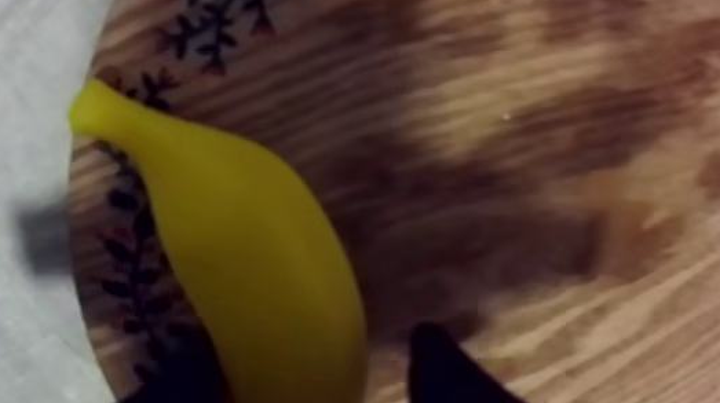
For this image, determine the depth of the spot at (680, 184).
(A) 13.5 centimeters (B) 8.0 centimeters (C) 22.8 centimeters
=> (A) 13.5 centimeters
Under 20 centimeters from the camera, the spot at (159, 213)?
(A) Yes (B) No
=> (A) Yes
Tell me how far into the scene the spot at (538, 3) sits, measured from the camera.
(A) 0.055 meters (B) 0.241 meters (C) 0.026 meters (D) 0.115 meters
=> (D) 0.115 meters
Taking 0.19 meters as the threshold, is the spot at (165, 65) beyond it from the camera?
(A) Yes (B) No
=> (B) No
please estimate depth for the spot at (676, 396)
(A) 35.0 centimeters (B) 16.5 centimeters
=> (B) 16.5 centimeters
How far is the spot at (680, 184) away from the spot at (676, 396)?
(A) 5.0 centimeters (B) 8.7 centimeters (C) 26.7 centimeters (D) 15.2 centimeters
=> (B) 8.7 centimeters
